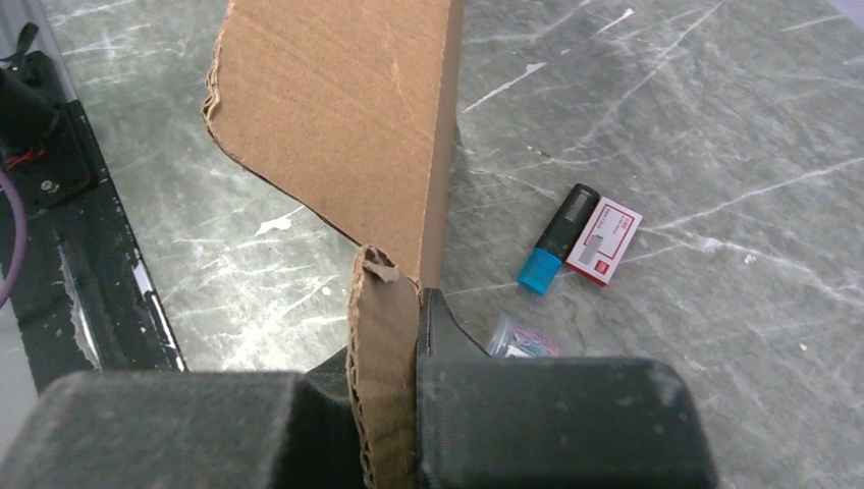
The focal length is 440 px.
### width of the small red-and-white box? Don't use digits.
Four centimetres

### Whats the length of the small red-and-white box
Don't use digits.
Seven centimetres

### depth from camera for the blue cap
Don't use digits.
Thirty-six centimetres

### Please tell me the depth of the small red-and-white box as seen from the camera. Don't use digits.
Thirty-seven centimetres

